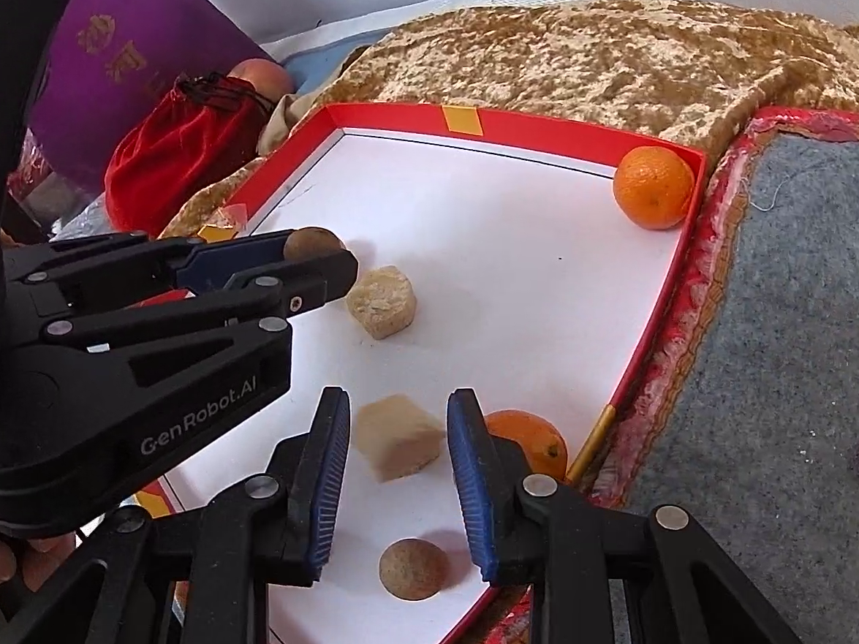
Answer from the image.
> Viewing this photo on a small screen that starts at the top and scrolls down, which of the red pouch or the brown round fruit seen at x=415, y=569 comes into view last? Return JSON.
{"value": "the brown round fruit"}
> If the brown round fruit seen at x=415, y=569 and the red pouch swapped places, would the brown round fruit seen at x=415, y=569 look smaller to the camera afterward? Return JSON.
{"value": "yes"}
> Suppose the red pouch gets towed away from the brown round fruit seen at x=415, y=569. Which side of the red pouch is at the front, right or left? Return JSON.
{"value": "left"}
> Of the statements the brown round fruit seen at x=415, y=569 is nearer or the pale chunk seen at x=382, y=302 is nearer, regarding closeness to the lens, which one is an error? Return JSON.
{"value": "the pale chunk is nearer"}
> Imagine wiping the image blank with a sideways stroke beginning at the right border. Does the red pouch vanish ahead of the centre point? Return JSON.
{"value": "no"}
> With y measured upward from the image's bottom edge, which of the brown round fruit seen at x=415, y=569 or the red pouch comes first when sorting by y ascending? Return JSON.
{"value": "the brown round fruit"}
